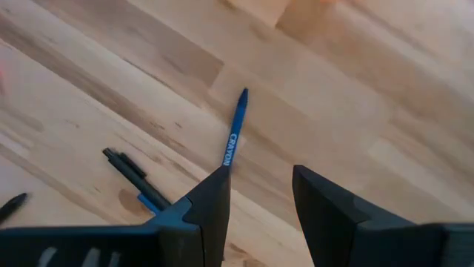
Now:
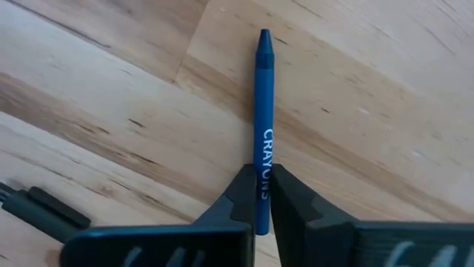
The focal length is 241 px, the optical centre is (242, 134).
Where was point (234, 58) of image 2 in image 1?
[226, 99]
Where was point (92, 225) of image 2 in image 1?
[147, 177]
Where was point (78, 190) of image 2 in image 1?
[143, 157]
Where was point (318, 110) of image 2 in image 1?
[265, 128]
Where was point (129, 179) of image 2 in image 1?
[170, 154]
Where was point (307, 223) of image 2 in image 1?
on the gripper
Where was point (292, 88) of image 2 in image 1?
[252, 116]
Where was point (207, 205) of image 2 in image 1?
[207, 172]
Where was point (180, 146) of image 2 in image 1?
[197, 139]
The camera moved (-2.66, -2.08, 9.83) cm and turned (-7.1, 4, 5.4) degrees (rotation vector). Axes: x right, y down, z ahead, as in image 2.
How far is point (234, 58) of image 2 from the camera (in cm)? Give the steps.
Same point in image 1: (226, 99)
Lens distortion: small
Corrected for the turn = (226, 99) rotated by (7.1, -4, -5.4) degrees = (204, 70)
Parallax in x = 204 − 234 = -30 px
Pixels from centre = 204 − 242 = -38 px
Depth = (focal length × move right − pixels from centre × move ahead) / parallax = (241 × (-2.66) − (-38) × 9.83) / (-30) = (-641.06 − (-373.54)) / (-30) = -267.52 / (-30) = 8.9 cm
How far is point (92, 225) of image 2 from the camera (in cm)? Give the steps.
Same point in image 1: (147, 177)
Lens distortion: small
Corrected for the turn = (147, 177) rotated by (7.1, -4, -5.4) degrees = (132, 157)
Parallax in y = 157 − 225 = -68 px
Pixels from centre = 157 − 134 = 23 px
Depth = (focal length × move down − pixels from centre × move ahead) / parallax = (241 × (-2.08) − 23 × 9.83) / (-68) = (-501.28 − 226.09) / (-68) = -727.37 / (-68) = 10.7 cm
